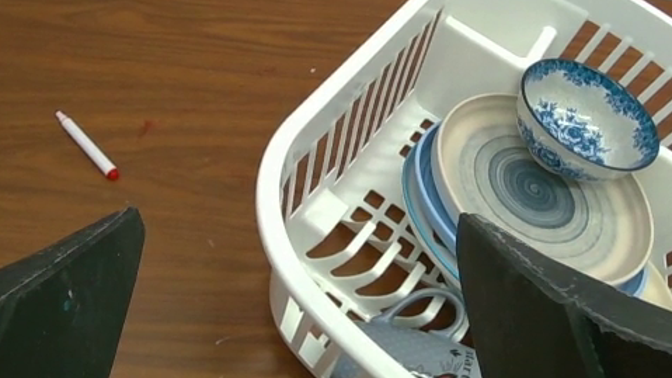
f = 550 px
In the image, to move the basket at (x=504, y=6) to the thin white pen at (x=70, y=127), is the direction down or up?
=> Down
Along the image's horizontal axis, which side of the jaws does the thin white pen at (x=70, y=127) fall on?
=> Left
Are the fingertips left or right of the basket at (x=504, y=6) from this viewpoint?
=> Left
